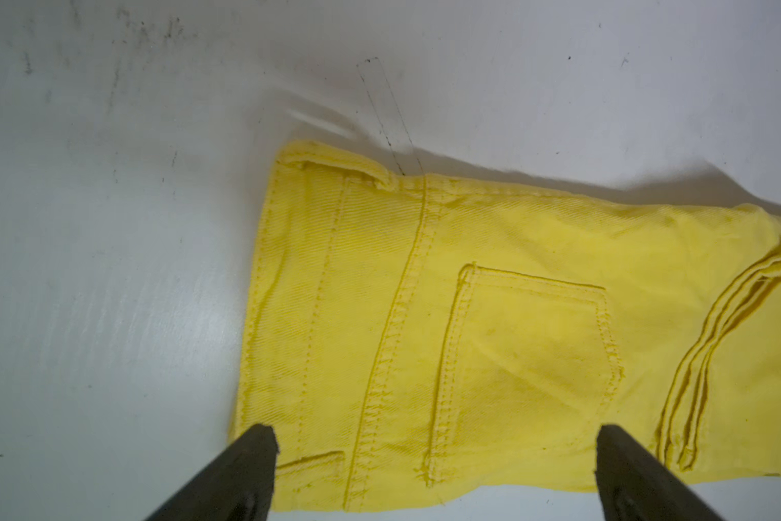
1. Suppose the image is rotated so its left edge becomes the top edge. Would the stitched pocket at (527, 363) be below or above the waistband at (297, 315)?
below
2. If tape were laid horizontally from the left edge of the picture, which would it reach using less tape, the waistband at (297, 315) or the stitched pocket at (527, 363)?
the waistband
